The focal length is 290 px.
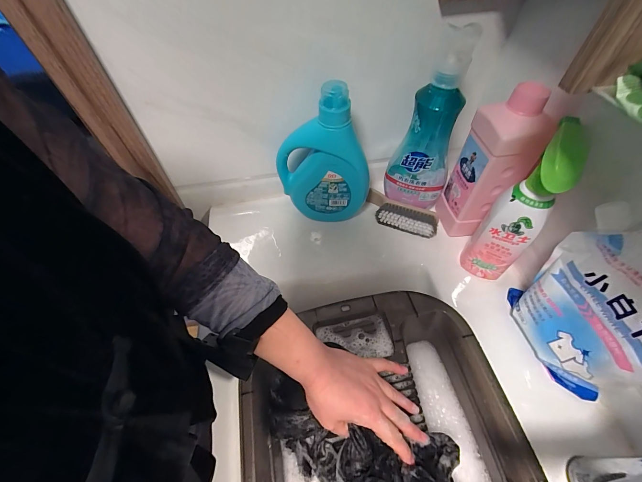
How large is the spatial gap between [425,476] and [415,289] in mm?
232

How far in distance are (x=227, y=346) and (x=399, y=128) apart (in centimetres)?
68.1

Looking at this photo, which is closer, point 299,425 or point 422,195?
point 299,425

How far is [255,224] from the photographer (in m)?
0.61

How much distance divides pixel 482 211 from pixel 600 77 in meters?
0.26

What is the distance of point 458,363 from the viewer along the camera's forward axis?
1.369 feet

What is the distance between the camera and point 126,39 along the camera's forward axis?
0.35 metres

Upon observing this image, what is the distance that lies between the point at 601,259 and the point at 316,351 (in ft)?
1.06

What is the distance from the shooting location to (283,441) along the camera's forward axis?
0.41 meters

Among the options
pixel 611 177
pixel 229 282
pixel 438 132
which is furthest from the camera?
pixel 438 132

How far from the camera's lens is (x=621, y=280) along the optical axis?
11.65 inches

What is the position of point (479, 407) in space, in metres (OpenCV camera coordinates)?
(0.206, 0.216, 0.378)

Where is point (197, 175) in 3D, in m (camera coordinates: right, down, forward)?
(-0.231, -0.122, 0.539)

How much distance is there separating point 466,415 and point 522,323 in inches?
5.86

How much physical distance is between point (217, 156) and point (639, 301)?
1.926ft

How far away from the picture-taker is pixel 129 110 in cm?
41.5

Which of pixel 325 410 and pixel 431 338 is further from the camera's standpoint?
pixel 431 338

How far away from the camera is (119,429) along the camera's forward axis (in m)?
0.16

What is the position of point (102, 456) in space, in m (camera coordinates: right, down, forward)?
(-0.113, 0.112, 0.150)

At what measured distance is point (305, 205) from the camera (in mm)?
520

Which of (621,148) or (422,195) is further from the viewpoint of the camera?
(422,195)

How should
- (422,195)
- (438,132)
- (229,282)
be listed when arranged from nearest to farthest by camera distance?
(229,282) < (438,132) < (422,195)

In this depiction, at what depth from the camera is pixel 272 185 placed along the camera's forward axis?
560mm
